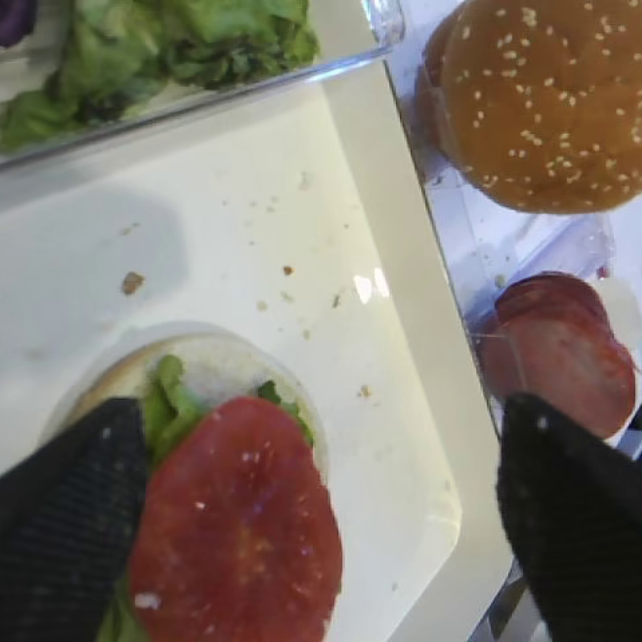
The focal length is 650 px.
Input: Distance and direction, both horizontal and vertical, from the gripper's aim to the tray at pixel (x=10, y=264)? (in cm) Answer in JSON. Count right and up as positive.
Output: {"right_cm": -7.8, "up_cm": 1.6}
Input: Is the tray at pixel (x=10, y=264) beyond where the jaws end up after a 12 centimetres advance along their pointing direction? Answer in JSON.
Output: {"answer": false}
